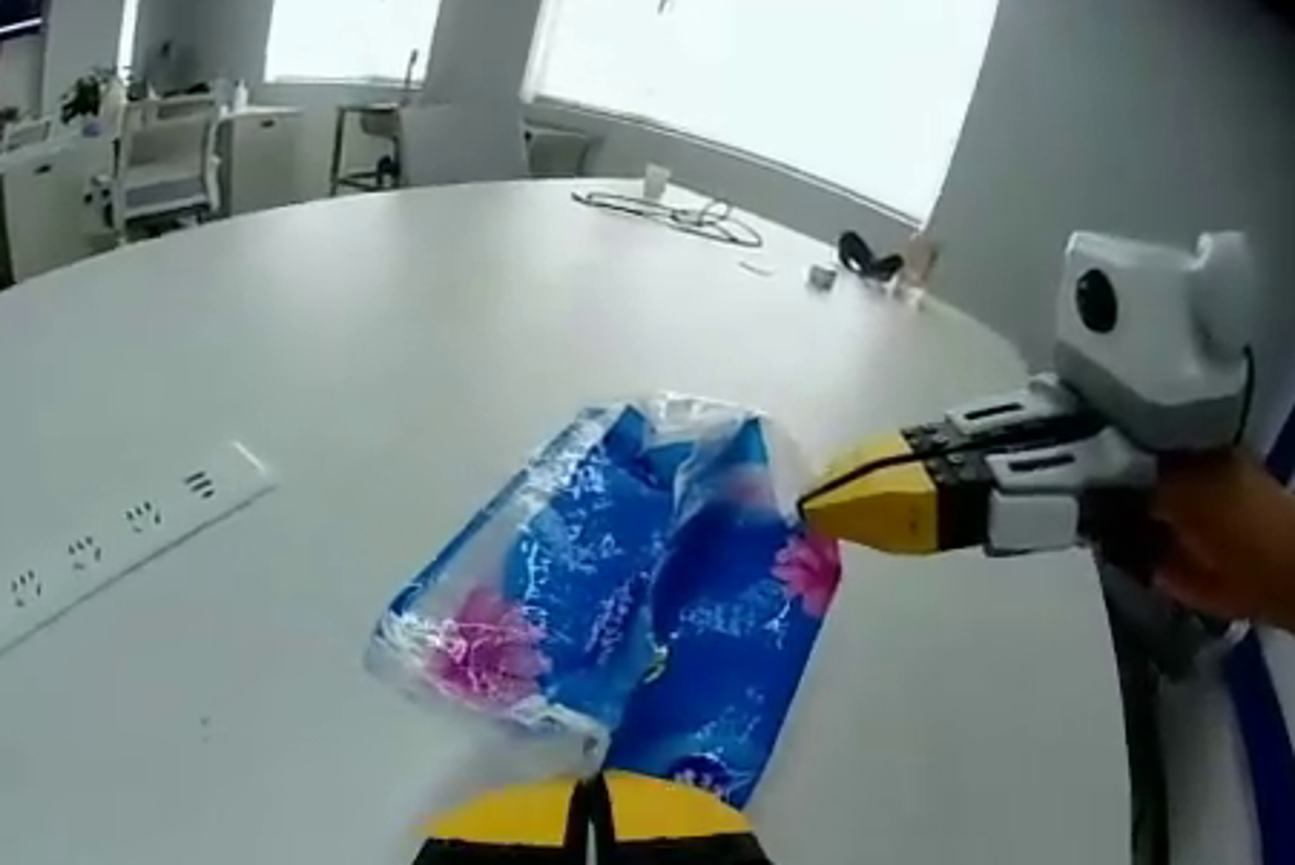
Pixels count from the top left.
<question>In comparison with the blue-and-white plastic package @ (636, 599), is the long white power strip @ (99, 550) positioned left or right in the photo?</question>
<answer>left</answer>
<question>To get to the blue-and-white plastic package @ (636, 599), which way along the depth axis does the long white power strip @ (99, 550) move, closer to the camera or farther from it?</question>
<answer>closer</answer>
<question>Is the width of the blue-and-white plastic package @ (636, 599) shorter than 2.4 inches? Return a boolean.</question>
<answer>false</answer>
